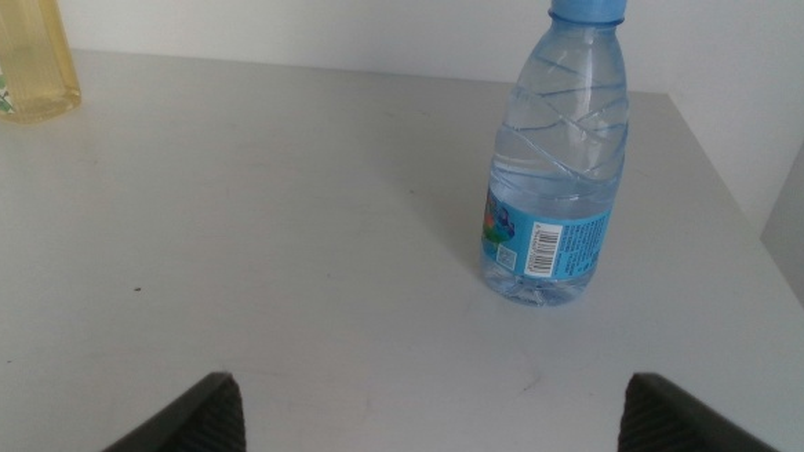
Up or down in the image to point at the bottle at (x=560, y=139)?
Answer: Up.
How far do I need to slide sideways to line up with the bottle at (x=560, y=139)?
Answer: Right: 0.065 metres.
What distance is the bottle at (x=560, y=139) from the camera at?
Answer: ~0.281 metres.
